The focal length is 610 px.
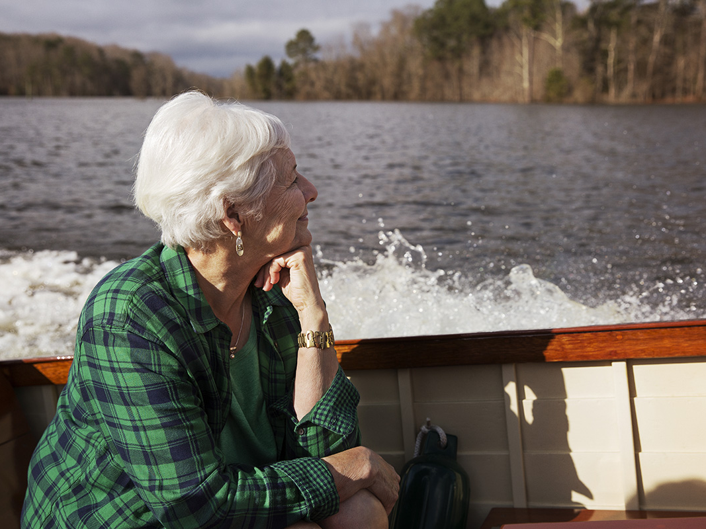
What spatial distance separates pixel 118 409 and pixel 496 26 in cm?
3415

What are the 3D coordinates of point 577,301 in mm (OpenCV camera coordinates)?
(1556, 259, 4200)

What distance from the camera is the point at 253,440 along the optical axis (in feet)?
3.52

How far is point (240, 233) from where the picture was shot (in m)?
0.98

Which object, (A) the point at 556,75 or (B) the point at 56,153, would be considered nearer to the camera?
(B) the point at 56,153

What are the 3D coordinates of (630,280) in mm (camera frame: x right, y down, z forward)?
(2189, 123, 4774)

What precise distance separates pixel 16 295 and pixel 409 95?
29.5 metres

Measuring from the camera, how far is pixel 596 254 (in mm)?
5632

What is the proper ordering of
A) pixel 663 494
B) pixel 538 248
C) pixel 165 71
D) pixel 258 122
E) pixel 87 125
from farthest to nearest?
pixel 165 71 → pixel 87 125 → pixel 538 248 → pixel 663 494 → pixel 258 122

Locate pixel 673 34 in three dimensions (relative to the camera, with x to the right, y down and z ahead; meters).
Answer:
(12.56, -9.04, 23.72)

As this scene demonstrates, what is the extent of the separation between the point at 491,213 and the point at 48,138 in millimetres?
10965

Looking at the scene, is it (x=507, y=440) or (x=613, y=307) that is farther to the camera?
(x=613, y=307)

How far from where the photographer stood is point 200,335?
0.93 m

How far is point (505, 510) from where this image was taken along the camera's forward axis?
1.41 m

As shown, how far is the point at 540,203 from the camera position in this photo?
7847mm

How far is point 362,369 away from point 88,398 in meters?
0.66

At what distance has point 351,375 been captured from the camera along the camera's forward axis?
1.43m

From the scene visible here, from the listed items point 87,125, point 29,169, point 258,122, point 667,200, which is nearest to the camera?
point 258,122

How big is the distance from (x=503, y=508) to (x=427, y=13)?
35.8 meters

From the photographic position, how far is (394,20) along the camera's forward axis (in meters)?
35.6

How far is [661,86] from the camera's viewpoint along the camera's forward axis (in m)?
24.2

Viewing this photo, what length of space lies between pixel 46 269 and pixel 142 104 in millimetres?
24547

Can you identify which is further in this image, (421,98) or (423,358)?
(421,98)
